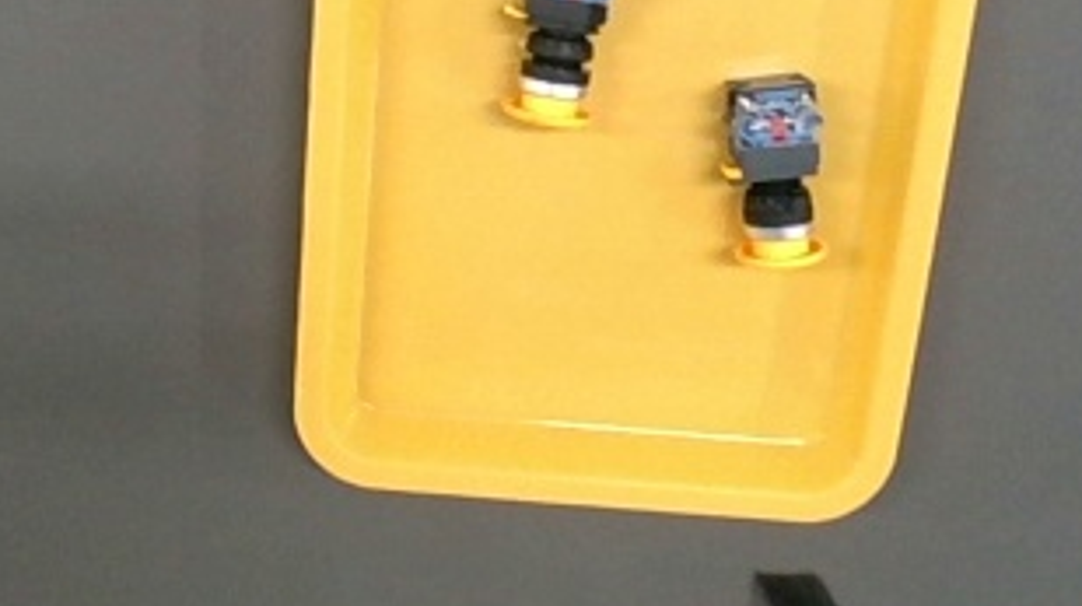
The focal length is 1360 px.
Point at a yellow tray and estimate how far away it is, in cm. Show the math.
Pixel: (533, 324)
Edge pixels: (314, 91), (950, 141)
Span in pixels = √((950 − 314)² + (141 − 91)²) = 638 px
Physical span ≈ 26.3 cm
Depth = focal length × physical span ÷ span in pixels = 1360 × 26.3 ÷ 638 = 56.1 cm
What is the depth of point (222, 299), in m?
0.62
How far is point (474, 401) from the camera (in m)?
0.62
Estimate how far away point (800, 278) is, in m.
0.60
